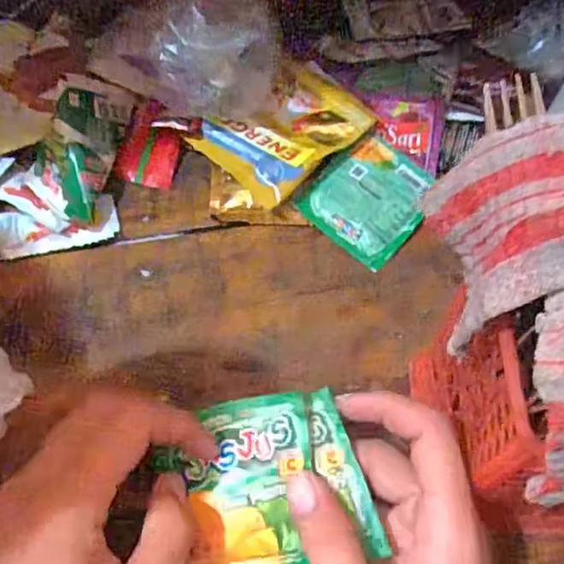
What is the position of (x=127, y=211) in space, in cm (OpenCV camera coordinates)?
(-10.3, -4.7, 40.0)

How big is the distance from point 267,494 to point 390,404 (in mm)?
68

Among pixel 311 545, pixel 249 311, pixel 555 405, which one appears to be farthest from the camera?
pixel 249 311

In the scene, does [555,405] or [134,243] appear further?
[134,243]

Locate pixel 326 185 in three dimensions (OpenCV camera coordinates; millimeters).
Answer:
(29, -64, 399)

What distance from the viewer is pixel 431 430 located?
25.2 centimetres

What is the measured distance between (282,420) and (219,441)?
0.031 m

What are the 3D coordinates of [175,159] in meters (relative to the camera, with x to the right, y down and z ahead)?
(-0.075, -0.086, 0.420)

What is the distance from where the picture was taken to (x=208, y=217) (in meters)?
0.398

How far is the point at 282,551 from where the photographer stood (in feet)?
0.855

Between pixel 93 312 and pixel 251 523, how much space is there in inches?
6.45

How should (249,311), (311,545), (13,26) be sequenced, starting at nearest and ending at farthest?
1. (311,545)
2. (249,311)
3. (13,26)

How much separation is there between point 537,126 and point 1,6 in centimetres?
36.3

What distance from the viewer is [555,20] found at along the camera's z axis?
1.282ft

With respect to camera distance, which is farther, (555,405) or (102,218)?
(102,218)

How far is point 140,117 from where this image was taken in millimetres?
426

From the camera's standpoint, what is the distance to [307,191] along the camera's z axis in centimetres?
39.8

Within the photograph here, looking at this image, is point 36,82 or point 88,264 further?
point 36,82

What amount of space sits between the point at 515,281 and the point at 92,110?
31.8 cm

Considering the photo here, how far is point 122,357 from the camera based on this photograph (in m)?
0.342

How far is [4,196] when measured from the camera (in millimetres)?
393

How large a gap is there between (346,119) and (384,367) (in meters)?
0.170

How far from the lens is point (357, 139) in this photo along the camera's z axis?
1.304 ft
